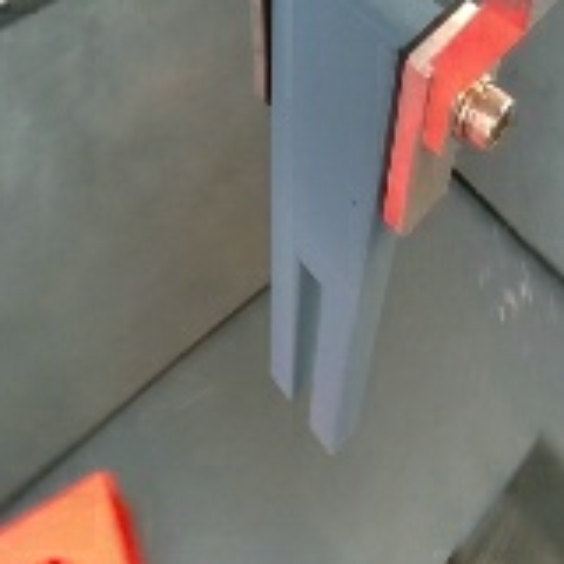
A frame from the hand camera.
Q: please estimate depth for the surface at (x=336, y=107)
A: 133 millimeters
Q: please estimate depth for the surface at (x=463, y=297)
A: 450 millimeters
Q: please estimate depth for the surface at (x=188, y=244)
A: 420 millimeters
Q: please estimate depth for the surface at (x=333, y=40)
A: 125 millimeters
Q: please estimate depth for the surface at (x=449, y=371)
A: 421 millimeters
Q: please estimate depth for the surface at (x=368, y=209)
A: 139 millimeters
